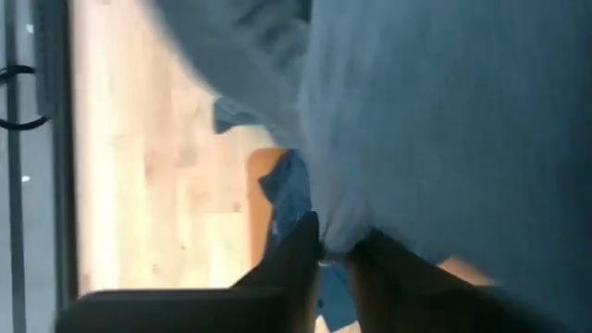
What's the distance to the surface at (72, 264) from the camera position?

42.7 cm

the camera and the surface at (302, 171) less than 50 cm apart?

yep

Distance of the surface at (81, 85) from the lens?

43.7 cm

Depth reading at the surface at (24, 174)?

44.0 cm

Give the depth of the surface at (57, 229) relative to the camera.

42.2 cm

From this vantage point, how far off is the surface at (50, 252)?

42.6 cm

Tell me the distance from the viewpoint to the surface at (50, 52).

42.8 cm

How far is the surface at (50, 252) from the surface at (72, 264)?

3.5 cm

